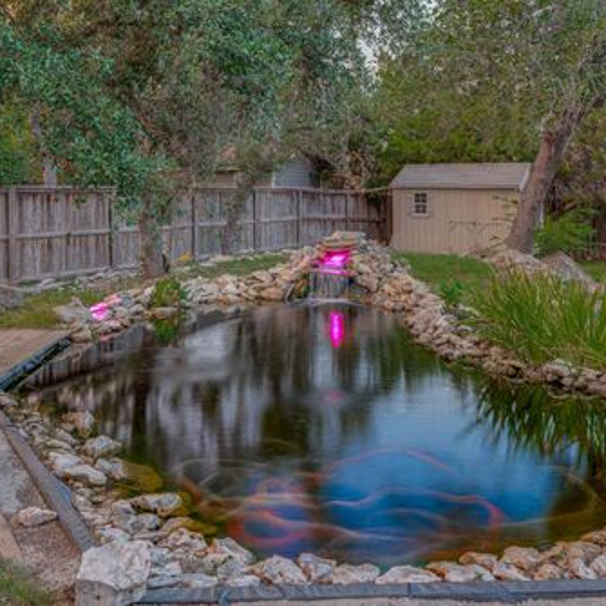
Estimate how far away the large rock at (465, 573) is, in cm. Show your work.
Endpoints: (430, 570), (492, 574)
True size ≈ 28.1 cm
Size in the image = √((492 − 430)² + (574 − 570)²) = 62 px
Focal length ≈ 850 px
Depth = focal length × true size / size in the image = 850 × 28.1 / 62 = 385.2 cm
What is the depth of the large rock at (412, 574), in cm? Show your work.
Endpoints: (376, 580), (441, 578)
True size ≈ 28.7 cm
Size in the image = √((441 − 376)² + (580 − 578)²) = 65 px
Depth = focal length × true size / size in the image = 850 × 28.7 / 65 = 375.3 cm
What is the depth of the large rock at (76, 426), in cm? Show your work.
Endpoints: (62, 423), (95, 423)
True size ≈ 24.5 cm
Size in the image = 95 − 62 = 33 px
Depth = focal length × true size / size in the image = 850 × 24.5 / 33 = 631.1 cm
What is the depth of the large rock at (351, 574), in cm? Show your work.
Endpoints: (328, 574), (380, 573)
True size ≈ 23.3 cm
Size in the image = √((380 − 328)² + (574 − 573)²) = 52 px
Depth = focal length × true size / size in the image = 850 × 23.3 / 52 = 380.9 cm
